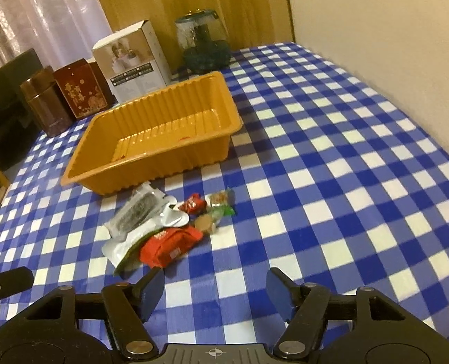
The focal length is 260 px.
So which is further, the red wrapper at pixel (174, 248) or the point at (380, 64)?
The point at (380, 64)

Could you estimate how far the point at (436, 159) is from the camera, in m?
0.285 metres

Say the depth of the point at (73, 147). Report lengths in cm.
54.1 centimetres

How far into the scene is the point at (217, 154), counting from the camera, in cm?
35.9 centimetres

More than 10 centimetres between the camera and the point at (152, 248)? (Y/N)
Y

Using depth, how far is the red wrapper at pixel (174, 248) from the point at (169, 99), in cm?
31.0 centimetres

